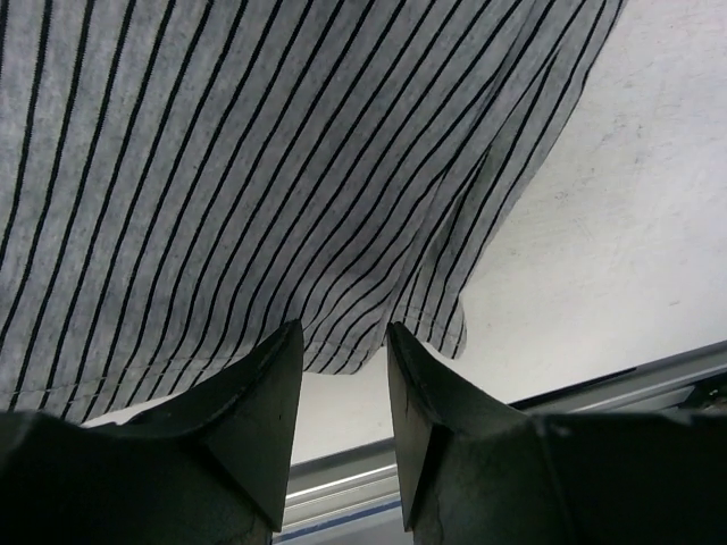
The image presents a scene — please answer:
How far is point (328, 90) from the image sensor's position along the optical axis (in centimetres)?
11.2

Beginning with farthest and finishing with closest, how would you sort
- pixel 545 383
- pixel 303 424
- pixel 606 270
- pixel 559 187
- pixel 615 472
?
pixel 545 383 → pixel 303 424 → pixel 606 270 → pixel 559 187 → pixel 615 472

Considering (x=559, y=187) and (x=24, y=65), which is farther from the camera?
(x=559, y=187)

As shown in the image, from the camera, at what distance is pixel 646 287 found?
21.5 cm

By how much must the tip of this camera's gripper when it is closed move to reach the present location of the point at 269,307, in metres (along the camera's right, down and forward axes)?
(-0.026, -0.007, 0.000)

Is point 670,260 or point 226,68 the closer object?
point 226,68

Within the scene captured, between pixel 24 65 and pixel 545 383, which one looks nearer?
pixel 24 65

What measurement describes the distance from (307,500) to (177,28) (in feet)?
0.898

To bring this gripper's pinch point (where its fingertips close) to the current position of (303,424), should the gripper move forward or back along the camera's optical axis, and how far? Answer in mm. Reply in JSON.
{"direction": "forward", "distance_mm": 71}

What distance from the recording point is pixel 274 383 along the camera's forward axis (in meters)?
0.101

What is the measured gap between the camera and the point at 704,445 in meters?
0.032

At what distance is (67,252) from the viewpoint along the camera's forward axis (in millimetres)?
117

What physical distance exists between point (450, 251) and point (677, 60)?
0.090m

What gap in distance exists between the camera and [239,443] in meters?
0.073

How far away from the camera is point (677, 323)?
9.69 inches

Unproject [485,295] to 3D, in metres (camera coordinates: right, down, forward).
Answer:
(0.052, 0.008, 0.188)

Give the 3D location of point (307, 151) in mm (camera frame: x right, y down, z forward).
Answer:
(-15, -34, 121)

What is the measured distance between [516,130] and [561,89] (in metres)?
0.016

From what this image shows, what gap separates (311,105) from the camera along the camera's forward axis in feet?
0.370

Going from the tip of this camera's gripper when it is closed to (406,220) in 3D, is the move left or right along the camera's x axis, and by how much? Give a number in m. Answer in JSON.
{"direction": "right", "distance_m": 0.019}

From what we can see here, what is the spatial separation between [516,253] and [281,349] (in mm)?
106

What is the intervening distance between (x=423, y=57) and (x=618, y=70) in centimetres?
6.6

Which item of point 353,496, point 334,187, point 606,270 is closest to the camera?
point 334,187

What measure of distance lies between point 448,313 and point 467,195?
5.0cm

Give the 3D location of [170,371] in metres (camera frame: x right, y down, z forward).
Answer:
(-0.065, 0.032, 0.152)

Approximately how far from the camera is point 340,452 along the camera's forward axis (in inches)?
10.13

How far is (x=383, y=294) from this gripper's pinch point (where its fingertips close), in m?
0.020
